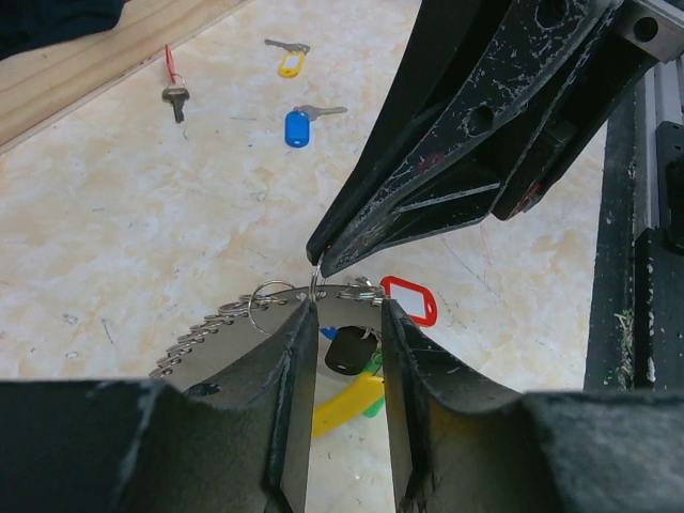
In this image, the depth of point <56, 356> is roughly 241 millimeters.
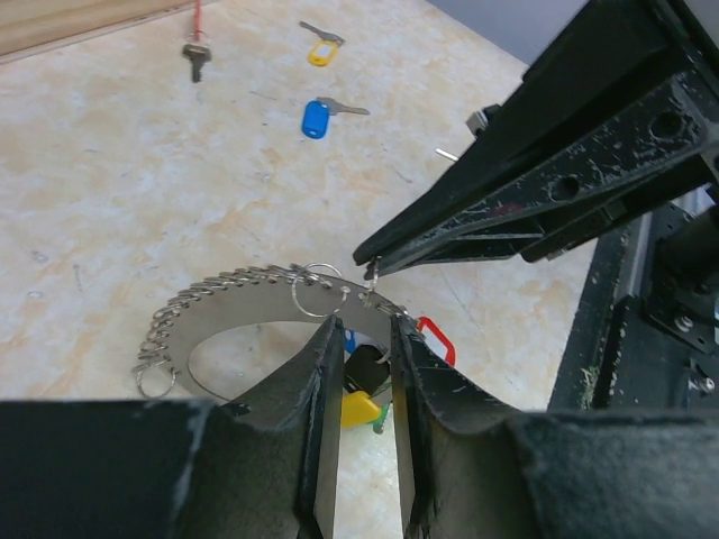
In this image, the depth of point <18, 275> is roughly 240 millimeters.
